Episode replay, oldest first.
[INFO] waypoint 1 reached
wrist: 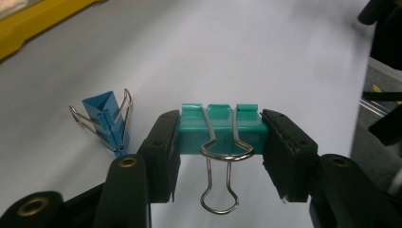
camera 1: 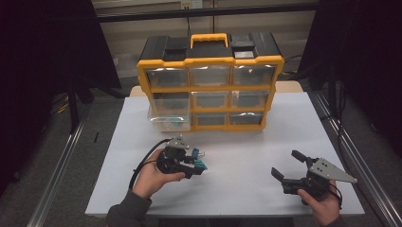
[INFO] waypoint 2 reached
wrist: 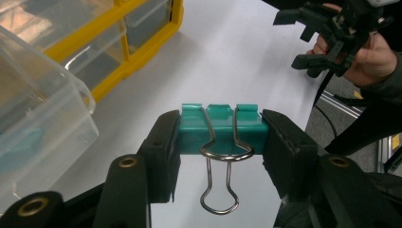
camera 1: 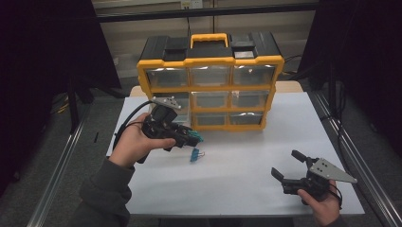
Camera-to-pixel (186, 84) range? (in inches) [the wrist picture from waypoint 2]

approx. 13.8 inches

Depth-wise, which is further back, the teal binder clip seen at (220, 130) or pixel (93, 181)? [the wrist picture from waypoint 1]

pixel (93, 181)

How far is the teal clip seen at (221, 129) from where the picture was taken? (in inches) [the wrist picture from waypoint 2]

approx. 3.6 inches

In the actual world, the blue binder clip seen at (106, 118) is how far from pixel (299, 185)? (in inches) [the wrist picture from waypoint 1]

approx. 4.2 inches

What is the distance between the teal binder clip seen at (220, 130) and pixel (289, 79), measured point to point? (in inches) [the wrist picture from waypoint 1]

approx. 6.8 inches

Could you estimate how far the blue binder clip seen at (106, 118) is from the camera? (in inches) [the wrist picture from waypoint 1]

approx. 4.9 inches

